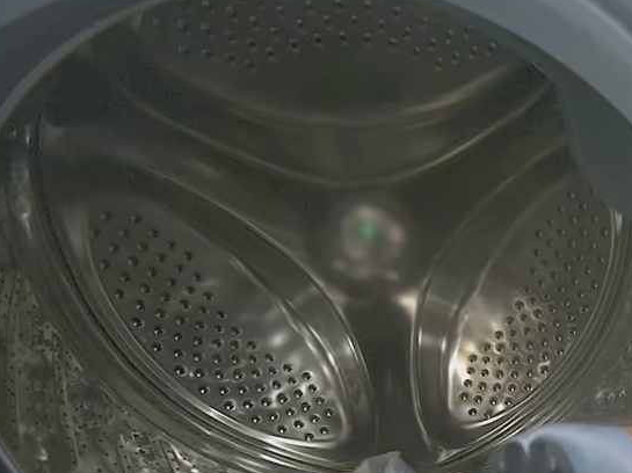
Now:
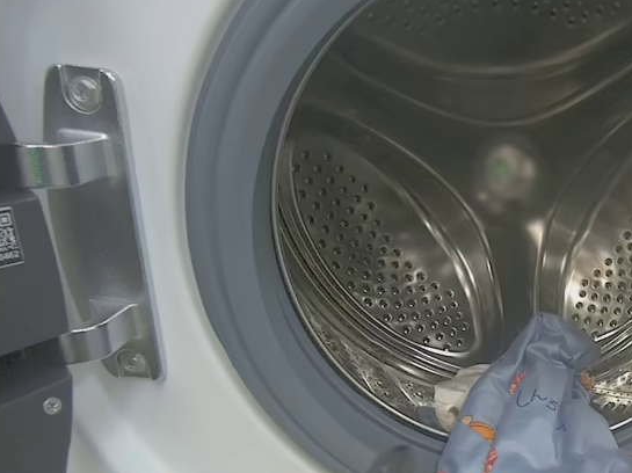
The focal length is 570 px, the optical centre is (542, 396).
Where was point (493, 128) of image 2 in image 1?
[346, 186]
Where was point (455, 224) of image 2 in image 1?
[304, 298]
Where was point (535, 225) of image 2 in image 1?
[406, 297]
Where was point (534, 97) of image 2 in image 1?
[396, 151]
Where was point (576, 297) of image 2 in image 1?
[464, 374]
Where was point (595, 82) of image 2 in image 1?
[470, 135]
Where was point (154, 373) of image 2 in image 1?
out of view
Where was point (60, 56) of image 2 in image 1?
out of view
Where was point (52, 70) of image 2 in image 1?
out of view
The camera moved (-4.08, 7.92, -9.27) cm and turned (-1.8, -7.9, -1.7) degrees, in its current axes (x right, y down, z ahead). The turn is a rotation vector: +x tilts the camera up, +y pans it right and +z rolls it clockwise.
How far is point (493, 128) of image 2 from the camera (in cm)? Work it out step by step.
In image 1: (346, 186)
Lens distortion: small
Without the rotation = (346, 186) rotated by (1.8, 7.9, 1.7) degrees = (435, 169)
Shift in x = 435 - 493 = -58 px
Pixels from centre = 435 - 542 = -107 px
Depth = (focal length * move right - pixels from centre * move ahead) / shift = (570 * (-4.08) - (-107) * (-9.27)) / (-58) = (-2325.6 - 991.89) / (-58) = -3317.49 / (-58) = 57.2 cm
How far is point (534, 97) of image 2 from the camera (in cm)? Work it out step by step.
In image 1: (396, 151)
Lens distortion: small
Without the rotation = (396, 151) rotated by (1.8, 7.9, 1.7) degrees = (483, 133)
Shift in x = 483 - 534 = -51 px
Pixels from centre = 483 - 542 = -59 px
Depth = (focal length * move right - pixels from centre * move ahead) / shift = (570 * (-4.08) - (-59) * (-9.27)) / (-51) = (-2325.6 - 546.93) / (-51) = -2872.53 / (-51) = 56.3 cm
